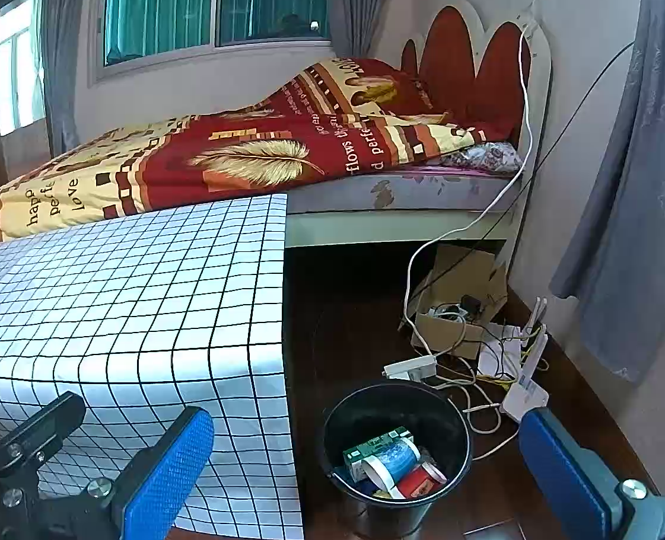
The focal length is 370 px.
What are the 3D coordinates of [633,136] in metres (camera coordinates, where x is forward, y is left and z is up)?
(0.445, -0.517, 0.255)

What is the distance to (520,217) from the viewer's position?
1.040 meters

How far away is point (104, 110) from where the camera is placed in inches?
75.32

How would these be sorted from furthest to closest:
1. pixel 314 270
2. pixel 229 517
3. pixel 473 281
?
pixel 314 270, pixel 473 281, pixel 229 517

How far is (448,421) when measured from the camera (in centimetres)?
56.0

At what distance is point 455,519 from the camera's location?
1.862ft

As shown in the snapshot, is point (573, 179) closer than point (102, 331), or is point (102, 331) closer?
point (102, 331)

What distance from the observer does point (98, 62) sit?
5.817 feet

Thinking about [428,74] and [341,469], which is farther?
[428,74]

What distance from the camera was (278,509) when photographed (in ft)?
1.776

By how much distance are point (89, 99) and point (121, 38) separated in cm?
46.0

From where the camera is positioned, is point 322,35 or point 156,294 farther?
point 322,35

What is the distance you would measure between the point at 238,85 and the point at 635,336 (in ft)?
7.589

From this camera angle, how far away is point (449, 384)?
0.884 metres

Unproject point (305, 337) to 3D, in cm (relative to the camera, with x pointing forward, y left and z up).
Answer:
(107.3, 8.3, -20.1)

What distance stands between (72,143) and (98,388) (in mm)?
2343

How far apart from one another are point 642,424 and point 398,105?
149.9 cm

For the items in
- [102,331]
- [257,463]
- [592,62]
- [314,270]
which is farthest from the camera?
[314,270]

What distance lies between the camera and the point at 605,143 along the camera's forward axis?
66.1 centimetres

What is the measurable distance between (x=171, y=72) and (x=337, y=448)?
7.630 feet

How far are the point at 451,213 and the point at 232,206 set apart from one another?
23.59 inches

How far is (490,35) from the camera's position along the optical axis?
101.9cm

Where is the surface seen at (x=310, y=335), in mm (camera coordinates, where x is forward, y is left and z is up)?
(1079, 67, -195)
